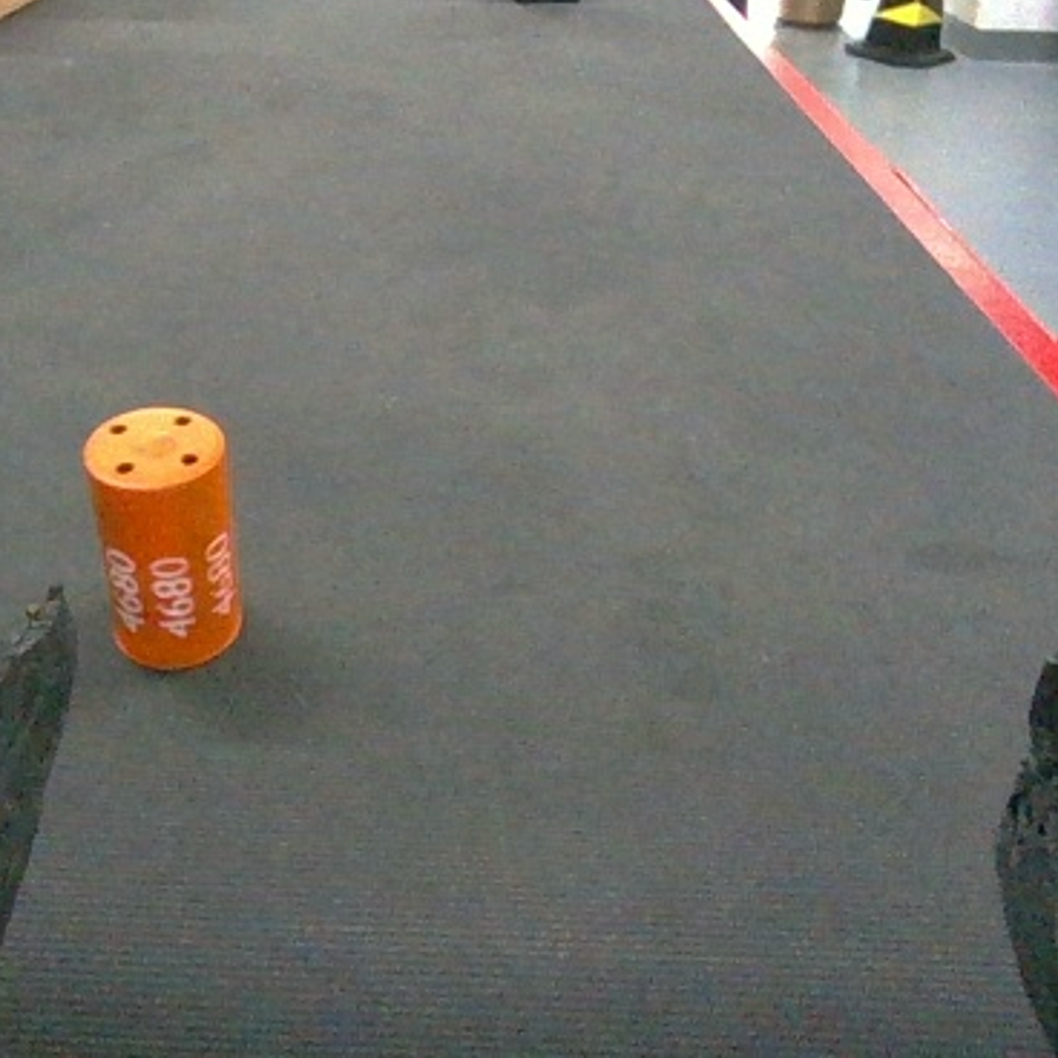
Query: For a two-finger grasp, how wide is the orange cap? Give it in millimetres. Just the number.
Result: 42
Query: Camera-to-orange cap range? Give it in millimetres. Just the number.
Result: 368
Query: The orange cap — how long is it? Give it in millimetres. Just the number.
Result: 90
